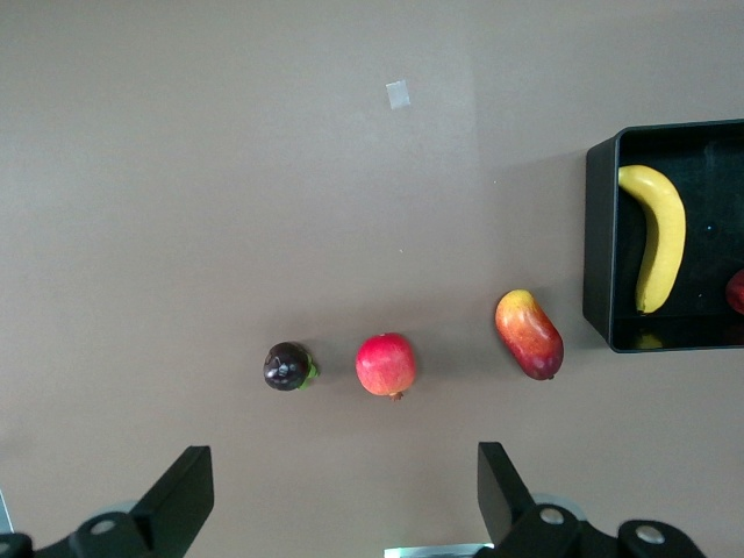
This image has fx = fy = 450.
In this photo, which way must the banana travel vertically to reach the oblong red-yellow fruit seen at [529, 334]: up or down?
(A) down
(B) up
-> A
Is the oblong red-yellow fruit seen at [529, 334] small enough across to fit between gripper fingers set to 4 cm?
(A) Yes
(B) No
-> B
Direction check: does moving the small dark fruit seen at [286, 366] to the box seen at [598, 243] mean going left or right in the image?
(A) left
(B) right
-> B
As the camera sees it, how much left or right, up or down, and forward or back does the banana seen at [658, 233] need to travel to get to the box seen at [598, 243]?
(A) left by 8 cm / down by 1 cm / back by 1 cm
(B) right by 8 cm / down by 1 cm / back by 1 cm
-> A
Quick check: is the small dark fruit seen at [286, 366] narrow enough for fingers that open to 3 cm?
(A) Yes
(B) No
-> B
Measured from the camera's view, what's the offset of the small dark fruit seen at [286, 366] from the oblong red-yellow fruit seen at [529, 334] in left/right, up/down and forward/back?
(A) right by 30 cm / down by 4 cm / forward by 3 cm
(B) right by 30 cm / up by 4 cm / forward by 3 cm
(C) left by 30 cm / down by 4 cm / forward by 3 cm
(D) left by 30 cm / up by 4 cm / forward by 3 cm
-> C
